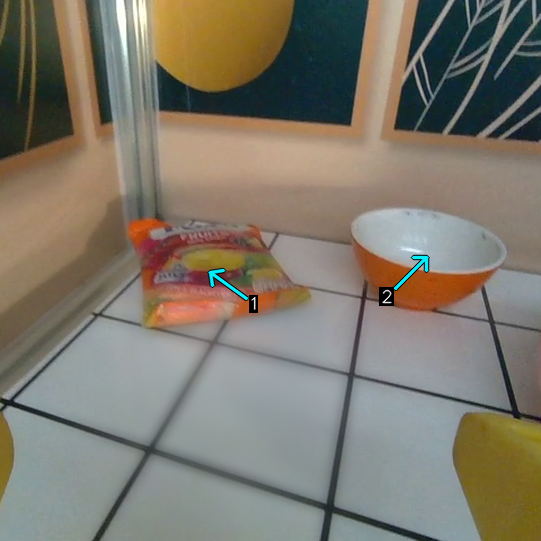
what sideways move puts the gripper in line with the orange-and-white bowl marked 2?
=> right 173 mm
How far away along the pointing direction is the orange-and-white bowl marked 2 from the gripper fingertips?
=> ~286 mm
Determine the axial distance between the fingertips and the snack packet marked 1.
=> ~251 mm
